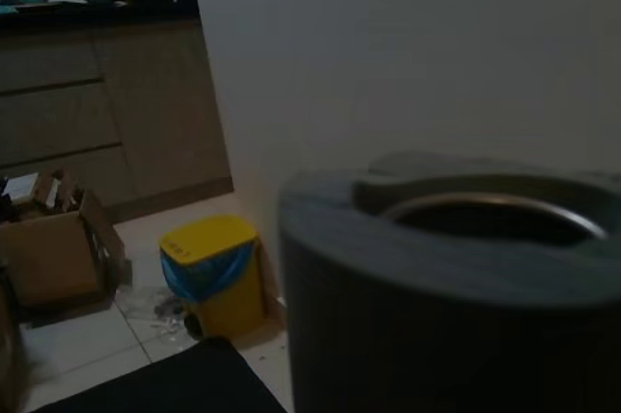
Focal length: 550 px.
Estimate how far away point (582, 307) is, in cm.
9.2
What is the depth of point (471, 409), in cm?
8.9
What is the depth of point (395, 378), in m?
0.106
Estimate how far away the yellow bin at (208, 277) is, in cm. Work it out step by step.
True size ≈ 22.2 cm
Edge pixels: (167, 281), (258, 273)
Apparent size = sqrt((258 - 167)^2 + (281 - 273)^2) = 91 px
Distance = focal length * true size / apparent size = 550 * 22.2 / 91 = 134.2 cm
